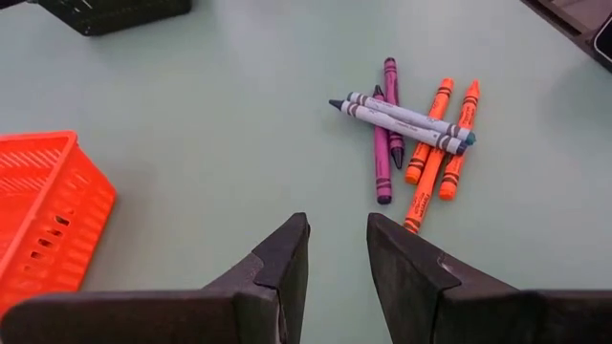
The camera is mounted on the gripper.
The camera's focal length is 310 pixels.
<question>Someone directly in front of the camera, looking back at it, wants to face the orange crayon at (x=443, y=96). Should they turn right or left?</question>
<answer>left</answer>
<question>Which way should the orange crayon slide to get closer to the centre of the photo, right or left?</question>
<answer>left</answer>
